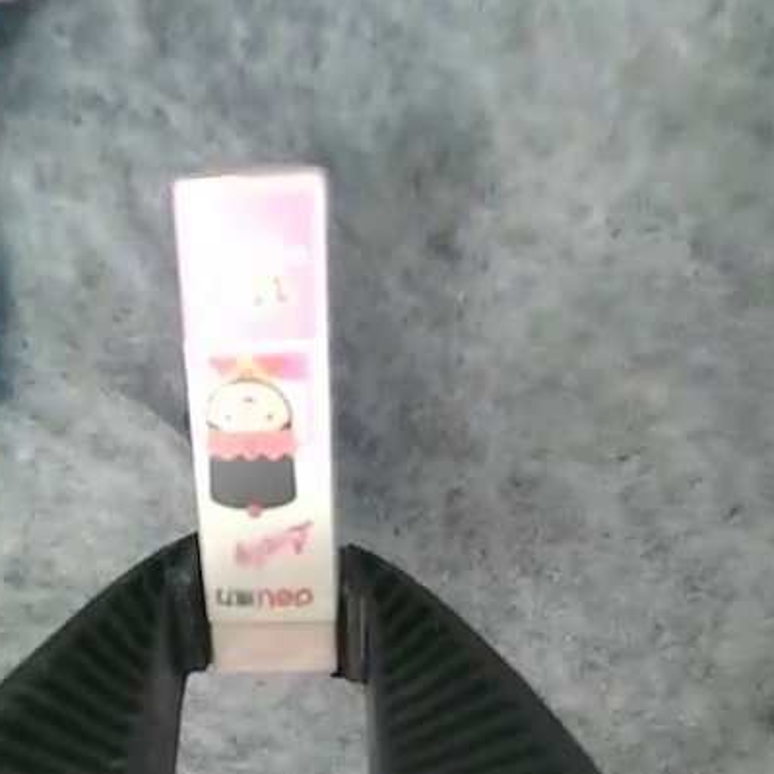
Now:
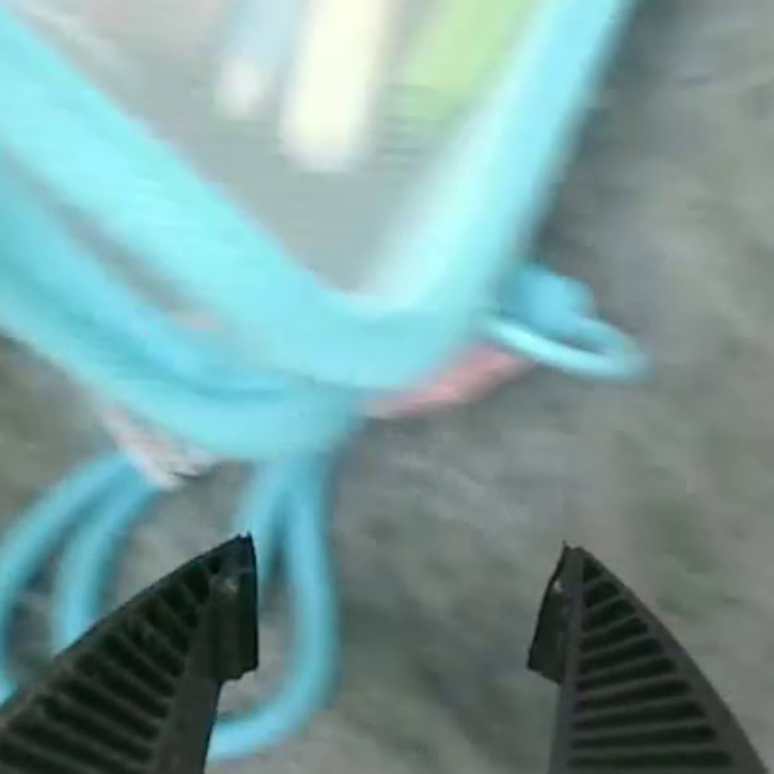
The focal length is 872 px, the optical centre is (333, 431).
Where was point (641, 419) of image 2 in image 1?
[399, 8]
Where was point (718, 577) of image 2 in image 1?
[504, 214]
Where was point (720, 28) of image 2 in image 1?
out of view
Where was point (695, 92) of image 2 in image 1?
out of view
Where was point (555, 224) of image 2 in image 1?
out of view
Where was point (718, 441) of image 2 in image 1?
[505, 30]
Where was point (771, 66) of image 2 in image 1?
out of view
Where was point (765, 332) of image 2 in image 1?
out of view
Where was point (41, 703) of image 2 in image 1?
on the gripper
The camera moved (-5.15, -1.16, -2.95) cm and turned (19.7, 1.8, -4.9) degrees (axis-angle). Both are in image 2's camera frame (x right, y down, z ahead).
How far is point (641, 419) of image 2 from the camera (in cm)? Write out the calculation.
Same point in image 1: (399, 8)
Lens distortion: small
Corrected for the turn = (399, 8) rotated by (-19.7, -1.8, 4.9) degrees = (387, 342)
Parallax in x = 387 - 641 = -254 px
Pixels from centre = 387 - 333 = 54 px
Depth = (focal length * move right - pixels from centre * move ahead) / parallax = (872 * (-5.15) - 54 * (-2.95)) / (-254) = (-4490.8 - (-159.3)) / (-254) = -4331.5 / (-254) = 17.1 cm
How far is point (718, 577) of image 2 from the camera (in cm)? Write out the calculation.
Same point in image 1: (504, 214)
Lens distortion: small
Corrected for the turn = (504, 214) rotated by (-19.7, -1.8, 4.9) degrees = (477, 532)
Parallax in x = 477 - 718 = -241 px
Pixels from centre = 477 - 333 = 144 px
Depth = (focal length * move right - pixels from centre * move ahead) / parallax = (872 * (-5.15) - 144 * (-2.95)) / (-241) = (-4490.8 - (-424.8)) / (-241) = -4066 / (-241) = 16.9 cm
